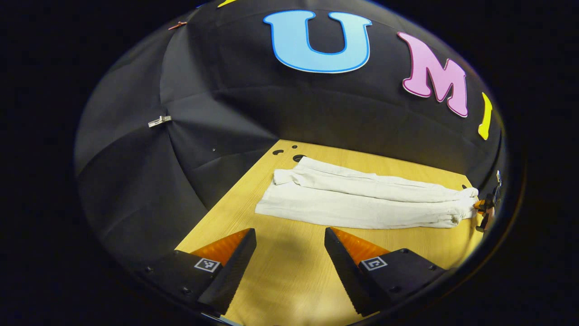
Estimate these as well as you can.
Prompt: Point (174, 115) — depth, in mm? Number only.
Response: 425

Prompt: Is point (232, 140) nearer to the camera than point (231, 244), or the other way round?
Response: point (231, 244)

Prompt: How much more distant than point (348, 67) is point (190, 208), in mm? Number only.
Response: 288

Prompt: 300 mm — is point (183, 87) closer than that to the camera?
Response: No

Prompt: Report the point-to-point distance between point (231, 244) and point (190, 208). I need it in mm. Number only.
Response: 667

